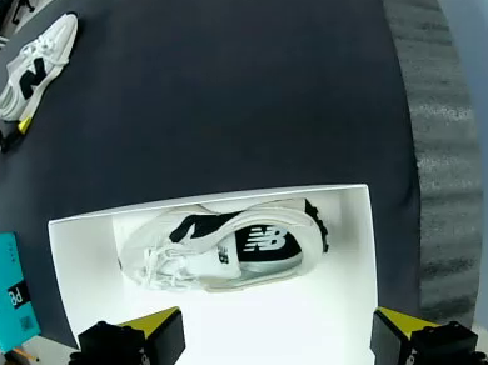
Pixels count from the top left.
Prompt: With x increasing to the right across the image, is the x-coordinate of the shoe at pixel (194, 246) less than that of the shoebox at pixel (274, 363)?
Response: yes

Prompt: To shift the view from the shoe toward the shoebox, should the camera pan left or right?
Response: right

